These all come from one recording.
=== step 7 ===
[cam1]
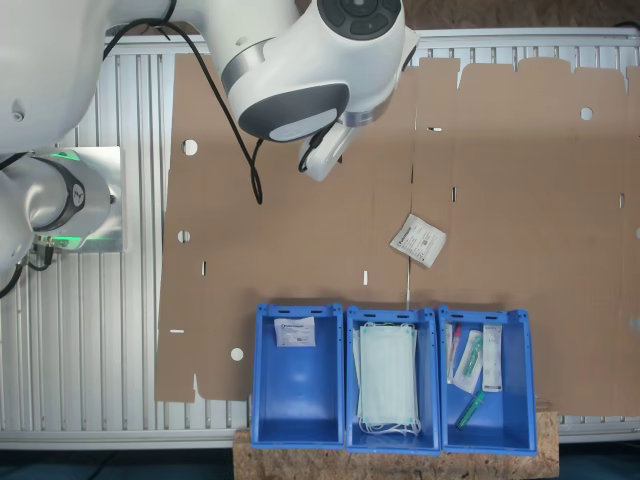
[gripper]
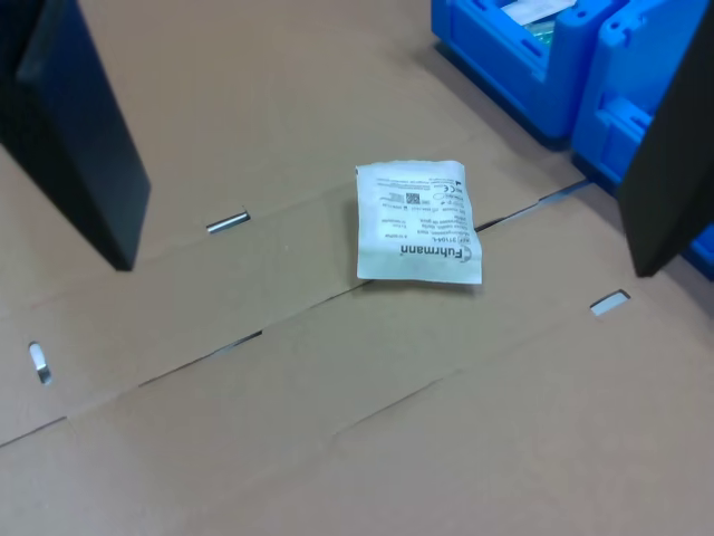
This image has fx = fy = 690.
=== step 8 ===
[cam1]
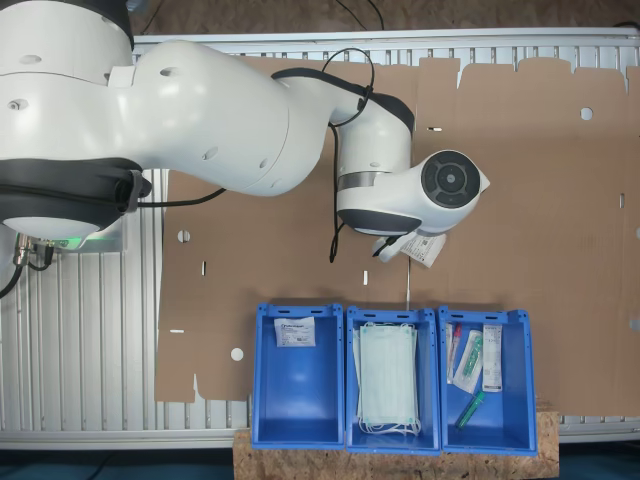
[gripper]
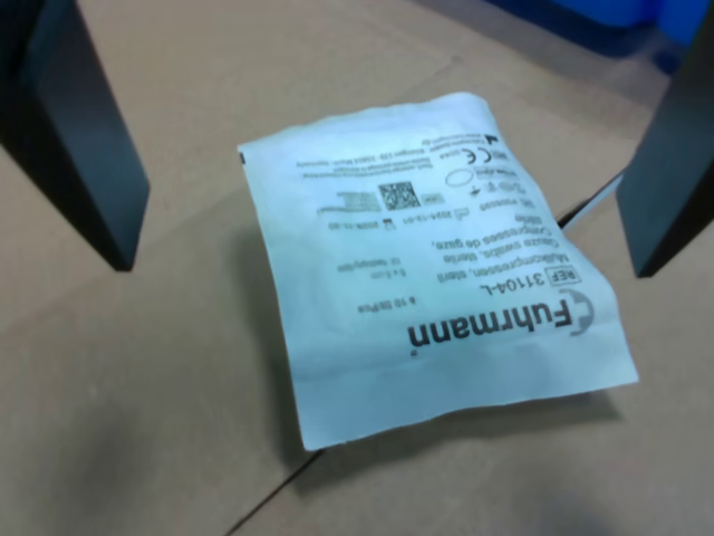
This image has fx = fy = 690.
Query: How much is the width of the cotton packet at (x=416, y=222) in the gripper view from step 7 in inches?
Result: 2.7
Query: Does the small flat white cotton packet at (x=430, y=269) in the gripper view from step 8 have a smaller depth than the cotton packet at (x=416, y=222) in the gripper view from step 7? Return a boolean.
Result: true
